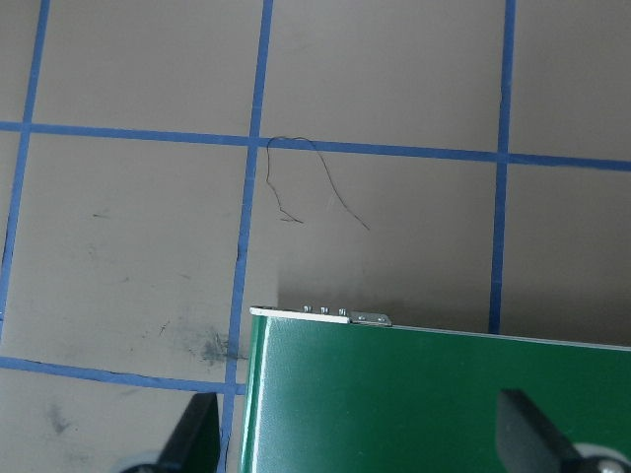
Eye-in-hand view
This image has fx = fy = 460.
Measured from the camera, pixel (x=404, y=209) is 44 centimetres away.
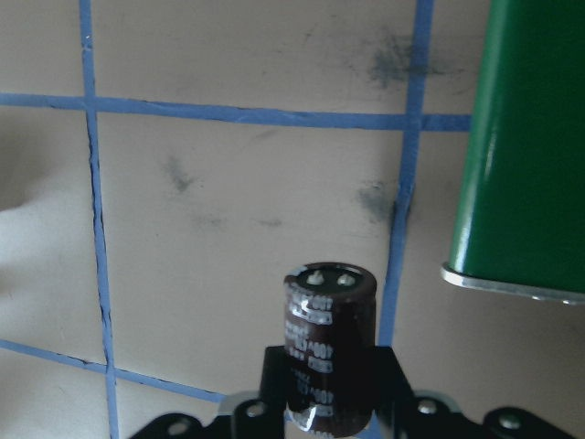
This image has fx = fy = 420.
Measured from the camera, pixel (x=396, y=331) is 30 centimetres away.
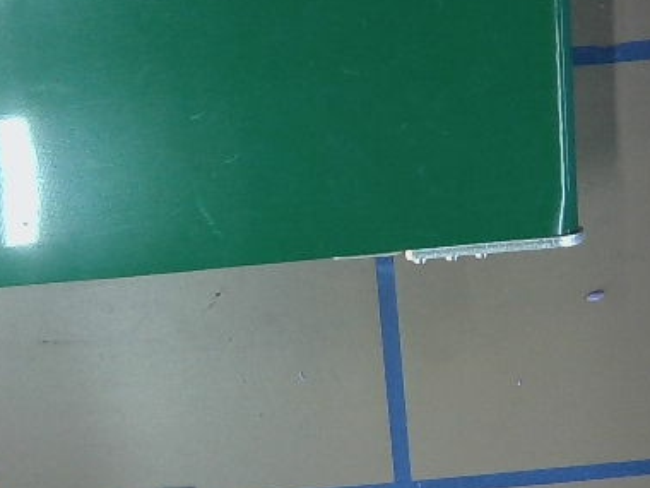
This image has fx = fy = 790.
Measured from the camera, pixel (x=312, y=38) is 33 centimetres away.
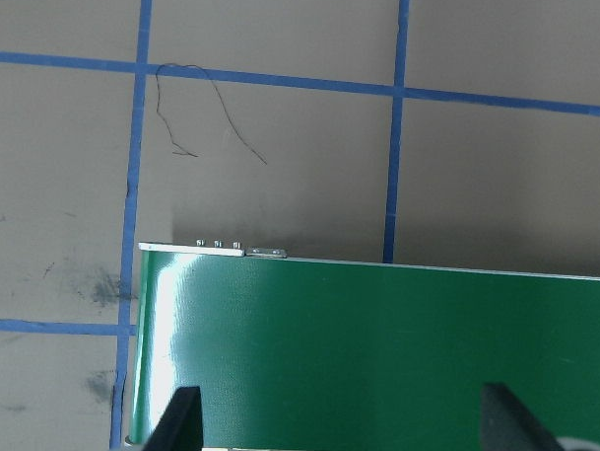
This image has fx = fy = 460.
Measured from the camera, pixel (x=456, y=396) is 37 centimetres away.
